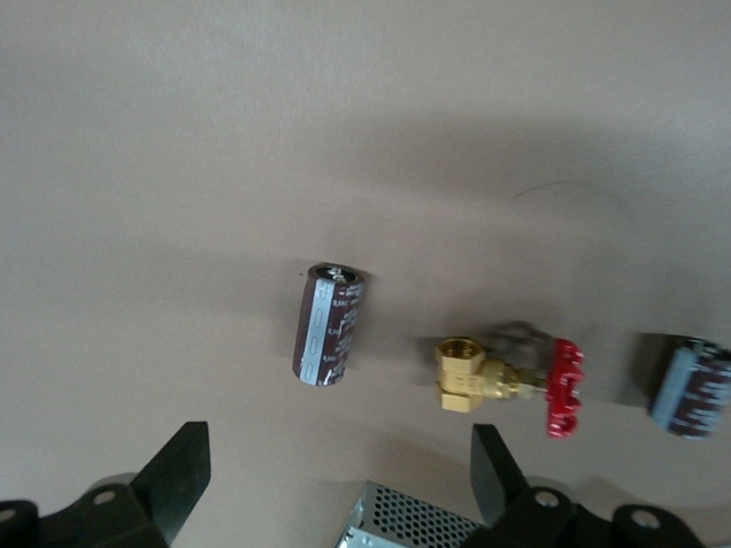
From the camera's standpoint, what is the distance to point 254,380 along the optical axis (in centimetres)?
28.1

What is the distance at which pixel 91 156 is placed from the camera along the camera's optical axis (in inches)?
9.53

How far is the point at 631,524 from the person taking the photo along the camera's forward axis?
0.09 meters

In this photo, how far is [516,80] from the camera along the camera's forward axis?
209 millimetres

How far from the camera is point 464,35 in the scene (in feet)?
0.67

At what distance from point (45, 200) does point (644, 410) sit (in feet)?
1.21

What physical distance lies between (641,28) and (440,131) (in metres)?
0.10

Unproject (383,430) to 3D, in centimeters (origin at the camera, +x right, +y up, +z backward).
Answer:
(1.1, -10.0, -28.3)

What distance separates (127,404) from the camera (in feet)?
0.97

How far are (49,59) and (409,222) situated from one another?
0.661 feet

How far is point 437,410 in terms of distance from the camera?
27.4 centimetres

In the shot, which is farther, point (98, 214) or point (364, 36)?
point (98, 214)

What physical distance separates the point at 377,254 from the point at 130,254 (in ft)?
0.47

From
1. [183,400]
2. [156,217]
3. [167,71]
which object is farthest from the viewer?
[183,400]

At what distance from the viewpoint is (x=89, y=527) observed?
0.09 meters

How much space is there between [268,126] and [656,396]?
0.26 meters

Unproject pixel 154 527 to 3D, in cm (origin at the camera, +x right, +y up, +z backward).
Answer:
(-4.2, -5.0, -8.7)

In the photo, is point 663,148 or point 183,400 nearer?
point 663,148

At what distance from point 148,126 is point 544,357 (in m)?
0.25

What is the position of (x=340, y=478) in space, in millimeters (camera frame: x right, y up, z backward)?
(-17, -139, -299)

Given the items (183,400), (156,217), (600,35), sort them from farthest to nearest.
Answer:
(183,400)
(156,217)
(600,35)

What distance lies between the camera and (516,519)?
3.75 inches

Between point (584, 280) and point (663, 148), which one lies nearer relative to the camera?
point (663, 148)
